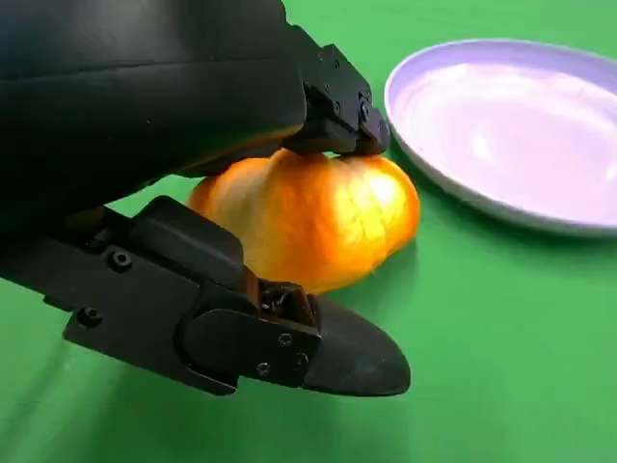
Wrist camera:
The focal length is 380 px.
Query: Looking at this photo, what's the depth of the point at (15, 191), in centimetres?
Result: The point at (15, 191) sits about 5.5 centimetres away.
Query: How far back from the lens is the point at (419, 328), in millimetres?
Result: About 160 millimetres.
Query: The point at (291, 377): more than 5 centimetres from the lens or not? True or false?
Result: True
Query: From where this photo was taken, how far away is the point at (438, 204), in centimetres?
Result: I'd say 20.7 centimetres.
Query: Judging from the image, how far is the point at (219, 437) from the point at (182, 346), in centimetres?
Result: Around 7.4 centimetres.
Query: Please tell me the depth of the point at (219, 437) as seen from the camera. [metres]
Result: 0.132 metres.
